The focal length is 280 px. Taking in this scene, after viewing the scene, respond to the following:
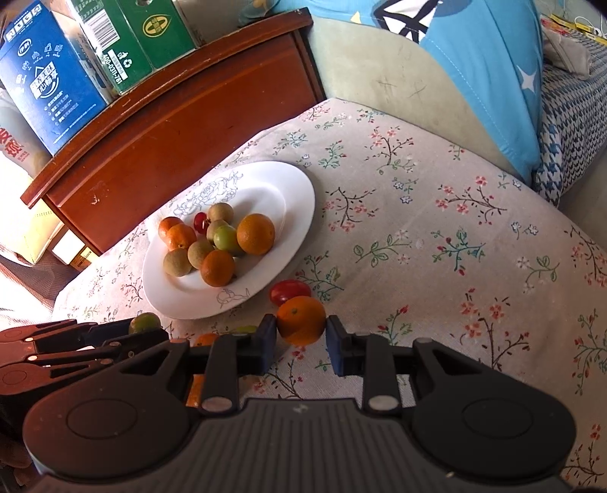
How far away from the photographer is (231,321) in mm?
217

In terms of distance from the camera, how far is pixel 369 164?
0.265 m

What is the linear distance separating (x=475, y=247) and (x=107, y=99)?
52.6 cm

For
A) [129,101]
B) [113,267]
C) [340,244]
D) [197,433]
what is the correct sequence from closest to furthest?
[197,433], [340,244], [129,101], [113,267]

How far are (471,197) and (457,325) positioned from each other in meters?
0.112

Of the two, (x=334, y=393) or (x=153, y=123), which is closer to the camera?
(x=334, y=393)

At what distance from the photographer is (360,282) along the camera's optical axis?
0.197 m

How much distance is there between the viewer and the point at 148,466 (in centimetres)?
3.4

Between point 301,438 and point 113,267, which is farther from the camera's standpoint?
point 113,267

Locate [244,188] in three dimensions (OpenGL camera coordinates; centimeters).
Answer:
(-6.5, 7.8, -32.0)

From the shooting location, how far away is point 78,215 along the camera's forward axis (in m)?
0.327

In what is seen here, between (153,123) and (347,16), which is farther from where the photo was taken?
(153,123)

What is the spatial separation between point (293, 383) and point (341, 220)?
135 mm

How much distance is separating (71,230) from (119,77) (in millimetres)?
246

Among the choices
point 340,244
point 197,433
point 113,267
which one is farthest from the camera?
point 113,267

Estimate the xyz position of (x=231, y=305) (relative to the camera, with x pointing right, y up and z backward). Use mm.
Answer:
(-51, -38, -207)

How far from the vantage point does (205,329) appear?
0.221m

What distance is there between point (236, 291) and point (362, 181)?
0.151 metres

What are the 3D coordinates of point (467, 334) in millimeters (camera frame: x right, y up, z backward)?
(102, -49, -145)

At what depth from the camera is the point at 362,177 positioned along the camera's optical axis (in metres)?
0.259

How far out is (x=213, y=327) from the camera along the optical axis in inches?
8.67

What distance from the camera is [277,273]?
0.693ft

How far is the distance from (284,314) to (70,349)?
18.2 centimetres
